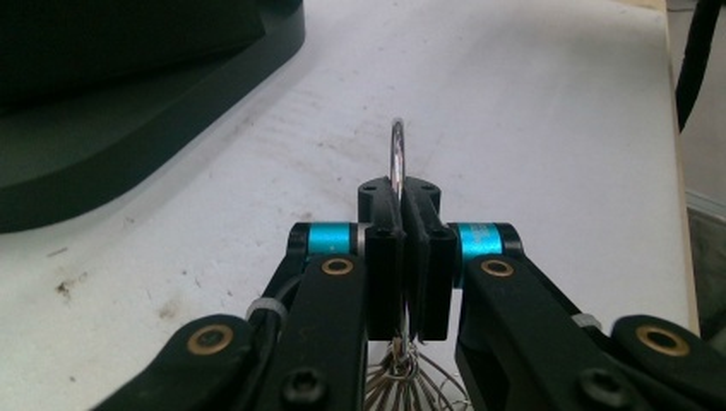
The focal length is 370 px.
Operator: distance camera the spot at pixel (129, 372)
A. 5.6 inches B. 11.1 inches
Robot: A
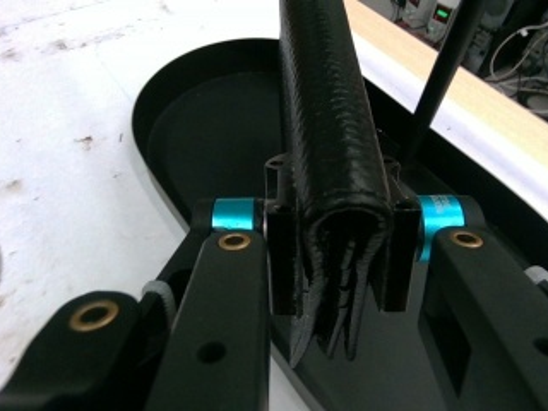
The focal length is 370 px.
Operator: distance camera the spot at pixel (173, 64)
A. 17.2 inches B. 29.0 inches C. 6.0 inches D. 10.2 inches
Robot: D
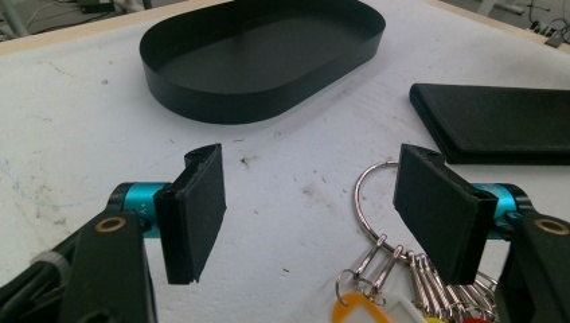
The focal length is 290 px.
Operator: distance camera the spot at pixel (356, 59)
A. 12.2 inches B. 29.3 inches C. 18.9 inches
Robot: A
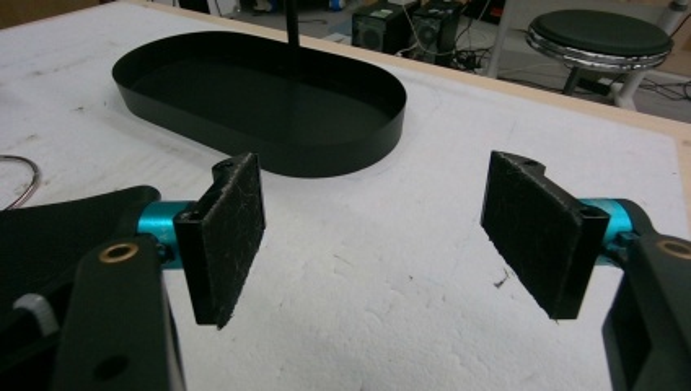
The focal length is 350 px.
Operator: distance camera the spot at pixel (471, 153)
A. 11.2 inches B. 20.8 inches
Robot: A
